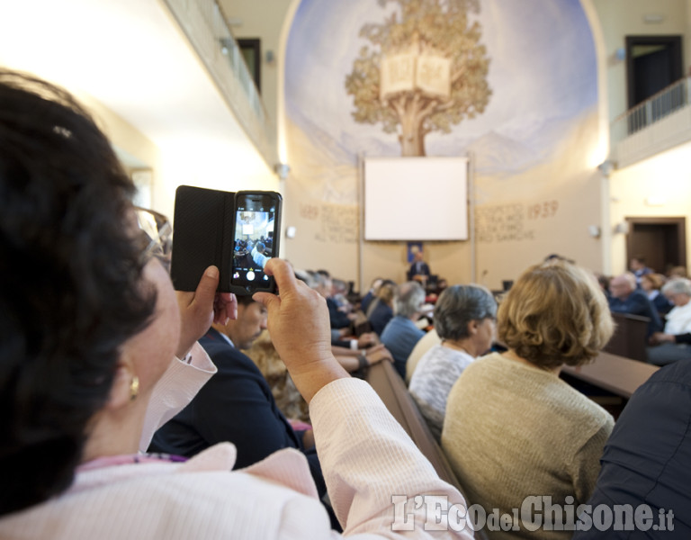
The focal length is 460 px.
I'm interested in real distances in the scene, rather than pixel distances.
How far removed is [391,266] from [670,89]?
25.8 ft

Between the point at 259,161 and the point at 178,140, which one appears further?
the point at 259,161

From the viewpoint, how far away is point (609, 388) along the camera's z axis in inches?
94.5

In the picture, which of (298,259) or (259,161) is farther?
(298,259)

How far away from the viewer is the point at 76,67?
14.8 feet

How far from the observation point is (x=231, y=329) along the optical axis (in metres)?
2.00

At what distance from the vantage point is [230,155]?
327 inches

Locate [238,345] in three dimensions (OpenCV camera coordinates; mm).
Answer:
(-485, 342, 2074)

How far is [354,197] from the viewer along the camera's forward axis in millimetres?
13820

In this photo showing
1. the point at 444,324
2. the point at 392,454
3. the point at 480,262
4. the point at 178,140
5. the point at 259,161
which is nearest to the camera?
the point at 392,454

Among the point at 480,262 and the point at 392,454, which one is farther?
the point at 480,262

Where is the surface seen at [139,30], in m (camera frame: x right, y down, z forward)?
(-1.83, -2.13, 4.05)

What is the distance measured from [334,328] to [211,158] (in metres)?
4.30

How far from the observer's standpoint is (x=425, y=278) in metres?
12.5

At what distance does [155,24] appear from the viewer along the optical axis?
3988mm

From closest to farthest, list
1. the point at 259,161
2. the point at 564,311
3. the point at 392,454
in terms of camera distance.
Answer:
the point at 392,454 < the point at 564,311 < the point at 259,161

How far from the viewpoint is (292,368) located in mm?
806

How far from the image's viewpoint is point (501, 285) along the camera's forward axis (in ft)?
44.3

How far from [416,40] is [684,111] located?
7434 mm

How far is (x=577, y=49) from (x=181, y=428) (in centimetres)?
1360

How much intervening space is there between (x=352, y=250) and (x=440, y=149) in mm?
4211

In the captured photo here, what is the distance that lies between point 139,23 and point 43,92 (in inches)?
168

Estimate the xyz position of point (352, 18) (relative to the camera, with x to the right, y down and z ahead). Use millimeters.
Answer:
(192, -7172, 12992)
